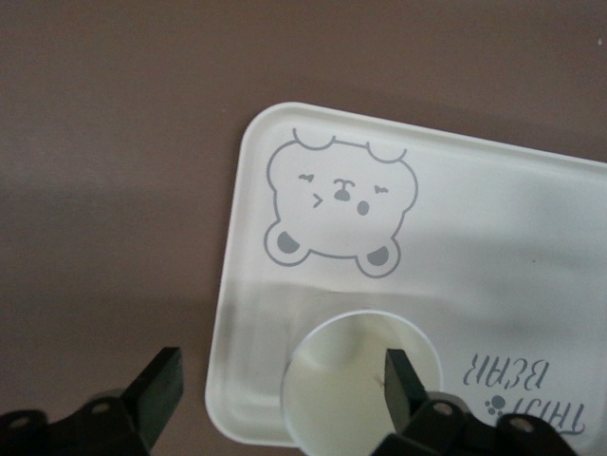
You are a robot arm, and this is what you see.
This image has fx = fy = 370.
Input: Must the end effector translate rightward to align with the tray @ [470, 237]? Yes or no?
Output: Yes
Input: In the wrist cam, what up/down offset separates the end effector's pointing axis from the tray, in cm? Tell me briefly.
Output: Roughly 5.0 centimeters up.
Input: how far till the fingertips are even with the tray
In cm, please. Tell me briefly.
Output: It's 9.8 centimeters.
